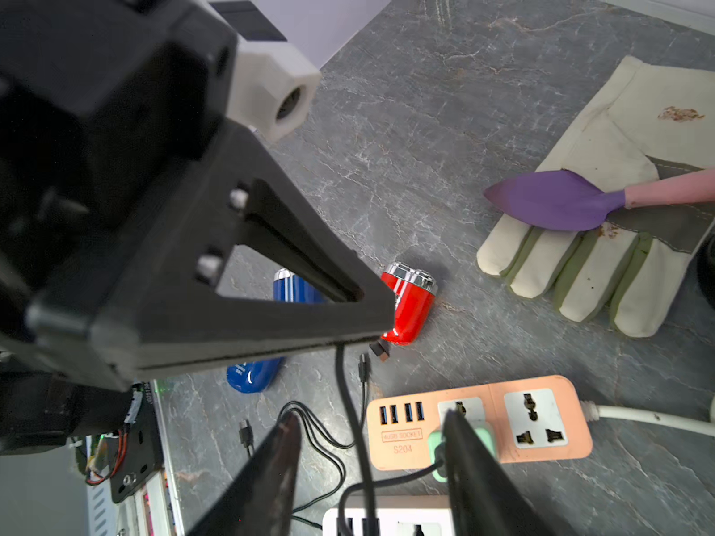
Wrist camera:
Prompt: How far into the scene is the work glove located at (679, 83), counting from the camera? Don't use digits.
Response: two hundred sixty-six millimetres

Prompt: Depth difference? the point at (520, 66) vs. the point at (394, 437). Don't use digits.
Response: one hundred five millimetres

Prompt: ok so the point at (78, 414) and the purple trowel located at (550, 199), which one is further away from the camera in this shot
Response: the point at (78, 414)

